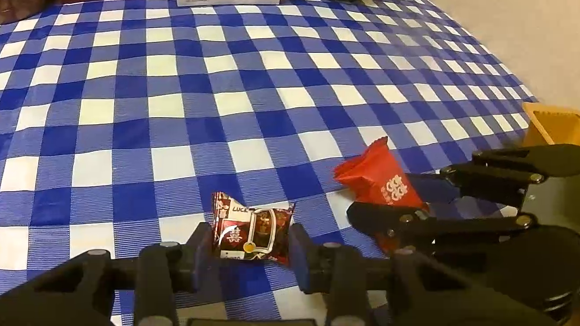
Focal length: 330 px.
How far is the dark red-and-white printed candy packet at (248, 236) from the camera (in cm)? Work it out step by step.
True size ≈ 2.6 cm
Edges: (245, 260), (253, 206)
Size in pixels = √((253 − 245)² + (260 − 206)²) = 55 px
Distance = focal length × true size / size in pixels = 330 × 2.6 / 55 = 15.6 cm
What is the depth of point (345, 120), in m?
0.267
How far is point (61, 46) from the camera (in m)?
0.277
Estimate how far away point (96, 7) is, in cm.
33.7
